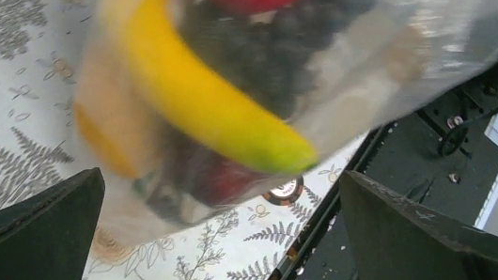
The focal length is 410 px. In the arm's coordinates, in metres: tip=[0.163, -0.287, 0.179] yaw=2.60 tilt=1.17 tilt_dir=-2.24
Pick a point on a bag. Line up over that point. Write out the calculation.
Bag: at (210, 83)
Spot straight below the gripper: (159, 213)
Gap right in the picture ~ -0.005 m (measured parallel to the ground, though from here the point appears right of the landing spot)
Gap up in the picture ~ 0.037 m
Picture right, in the arm's axes = (cos(yaw), sin(yaw)) = (cos(2.60), sin(2.60)) = (-0.857, 0.516)
Picture up, in the arm's axes = (-sin(yaw), cos(yaw)) = (-0.516, -0.857)
Move = gap right * picture right + gap up * picture up = -0.005 * (-0.857, 0.516) + 0.037 * (-0.516, -0.857) = (-0.015, -0.034) m
New position = tip + move = (0.163, -0.287) + (-0.015, -0.034) = (0.148, -0.321) m
Length of the move = sqrt((-0.015)**2 + (-0.034)**2) = 0.037 m
Lined up before the move (within 0.02 m)? 0.037 >= 0.02, so no
